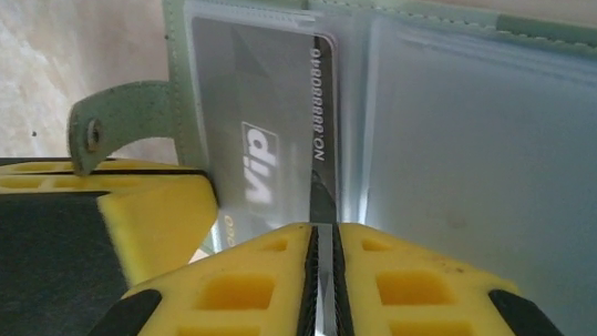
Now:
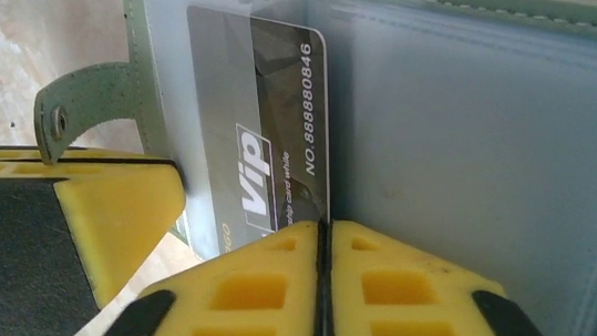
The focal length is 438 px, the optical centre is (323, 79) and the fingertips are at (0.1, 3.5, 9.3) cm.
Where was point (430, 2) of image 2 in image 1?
[503, 33]
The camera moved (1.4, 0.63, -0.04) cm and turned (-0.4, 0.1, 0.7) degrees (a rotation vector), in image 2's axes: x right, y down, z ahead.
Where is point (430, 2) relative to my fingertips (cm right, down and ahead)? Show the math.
In image 1: (503, 33)
Lens distortion: small
Without the rotation = (503, 33) rotated by (0.4, -0.1, -0.7) degrees = (502, 28)
Parallax in x = 502 - 430 = 72 px
Pixels from centre = 502 - 323 = 179 px
Depth = (focal length × move right - pixels from centre × move ahead) / parallax = (438 × 1.4 - 179 × (-0.04)) / 72 = (613.2 - (-7.16)) / 72 = 620.36 / 72 = 8.6 cm
Right of the camera = (x - centre x) × depth / focal length = (430 - 323) × 8.6 / 438 = 2.1 cm
Down from the camera = (y - centre y) × depth / focal length = (2 - 79) × 8.6 / 438 = -1.5 cm
From the fingertips = (right, down, depth) - fingertips = (2.1, -1.5, 8.6) - (0.1, 3.5, 9.3) = (2.0, -5.0, -0.7) cm
Would the fingertips close on that exact spot? no
